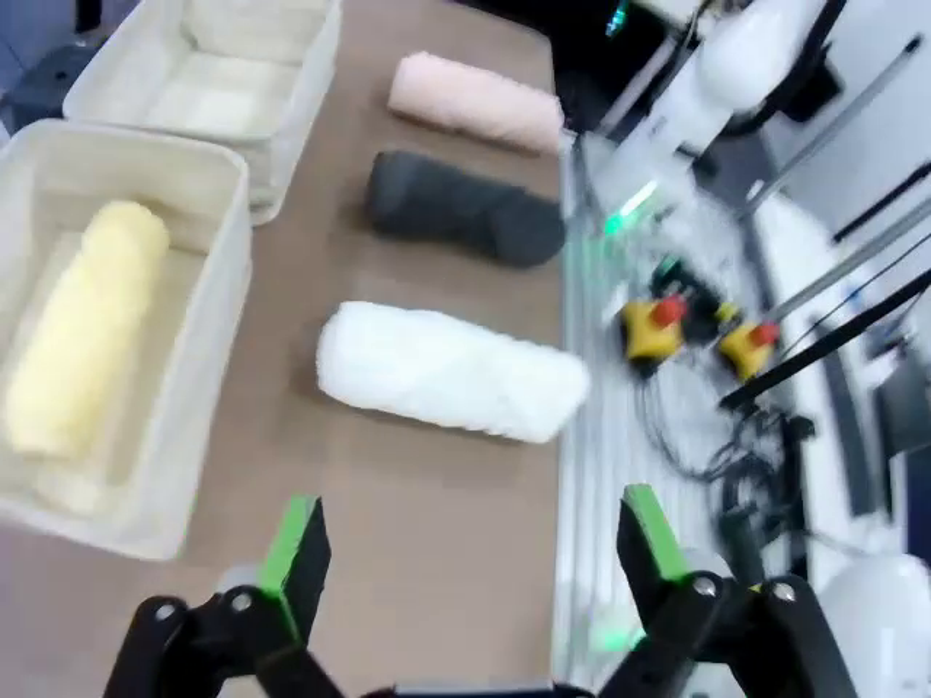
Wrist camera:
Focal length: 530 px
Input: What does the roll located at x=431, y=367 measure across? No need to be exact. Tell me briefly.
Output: Maybe 9 cm.
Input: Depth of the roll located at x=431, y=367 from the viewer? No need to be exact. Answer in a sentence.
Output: It's roughly 40 cm from the lens.
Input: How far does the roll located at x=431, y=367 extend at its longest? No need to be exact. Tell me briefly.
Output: Around 22 cm long.
